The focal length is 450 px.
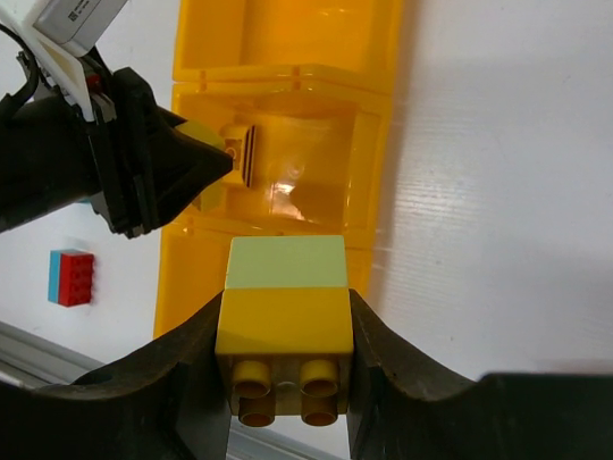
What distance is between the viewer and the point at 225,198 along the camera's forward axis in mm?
450

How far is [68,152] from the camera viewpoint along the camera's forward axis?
0.226 m

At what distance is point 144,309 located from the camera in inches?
20.20

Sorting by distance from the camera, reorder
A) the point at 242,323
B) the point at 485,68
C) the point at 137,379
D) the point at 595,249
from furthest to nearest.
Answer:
1. the point at 485,68
2. the point at 595,249
3. the point at 242,323
4. the point at 137,379

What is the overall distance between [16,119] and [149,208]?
0.080 meters

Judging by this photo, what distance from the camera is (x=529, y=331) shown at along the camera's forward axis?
0.331m

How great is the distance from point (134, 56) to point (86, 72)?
327mm

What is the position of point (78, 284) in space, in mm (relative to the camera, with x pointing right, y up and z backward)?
(-277, -66, -538)

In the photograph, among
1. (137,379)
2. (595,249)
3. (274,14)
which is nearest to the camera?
(137,379)

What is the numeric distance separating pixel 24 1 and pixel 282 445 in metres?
0.412

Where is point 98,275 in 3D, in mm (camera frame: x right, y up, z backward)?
(-257, -56, -547)

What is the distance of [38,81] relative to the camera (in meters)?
0.229

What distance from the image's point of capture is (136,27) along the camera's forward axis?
50.5cm

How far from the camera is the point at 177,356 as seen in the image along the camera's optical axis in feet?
0.287

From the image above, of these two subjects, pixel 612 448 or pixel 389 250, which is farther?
pixel 389 250

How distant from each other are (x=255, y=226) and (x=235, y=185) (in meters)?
0.094

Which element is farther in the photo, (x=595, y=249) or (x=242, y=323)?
(x=595, y=249)

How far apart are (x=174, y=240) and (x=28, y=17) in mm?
237

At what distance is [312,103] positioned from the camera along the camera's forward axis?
1.170 ft

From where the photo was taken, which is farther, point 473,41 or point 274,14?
point 274,14

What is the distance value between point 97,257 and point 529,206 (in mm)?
480

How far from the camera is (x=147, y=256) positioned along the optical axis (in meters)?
0.507

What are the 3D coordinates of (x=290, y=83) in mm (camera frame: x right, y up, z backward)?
(-12, 108, -330)
